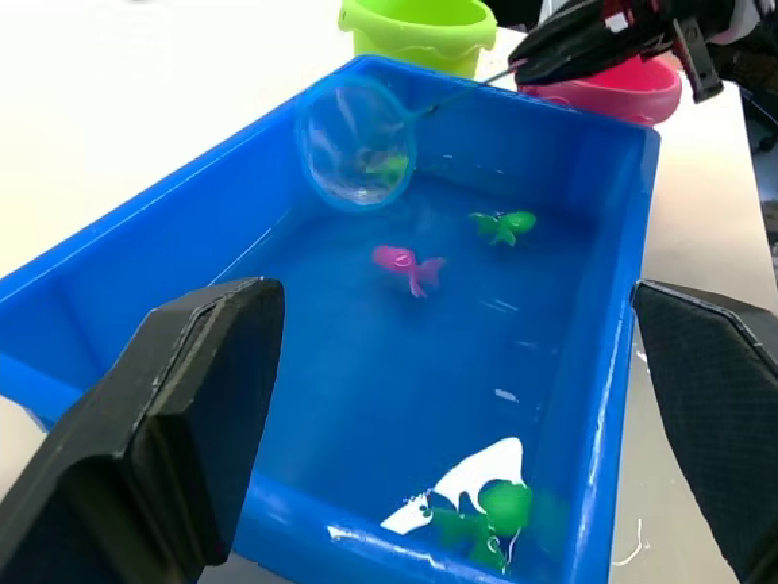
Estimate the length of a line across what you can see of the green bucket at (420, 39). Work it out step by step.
Actual size ≈ 9.4 cm
Edge pixels: (353, 39), (495, 39)
Apparent size = 495 - 353 = 142 px
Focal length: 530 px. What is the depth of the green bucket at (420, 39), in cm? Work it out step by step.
Depth = focal length × actual size / apparent size = 530 × 9.4 / 142 = 35.1 cm
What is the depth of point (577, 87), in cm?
29.3
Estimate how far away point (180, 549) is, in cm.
6.4
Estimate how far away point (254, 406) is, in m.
0.081
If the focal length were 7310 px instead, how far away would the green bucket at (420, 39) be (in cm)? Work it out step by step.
Depth = focal length × actual size / apparent size = 7310 × 9.4 / 142 = 483.9 cm
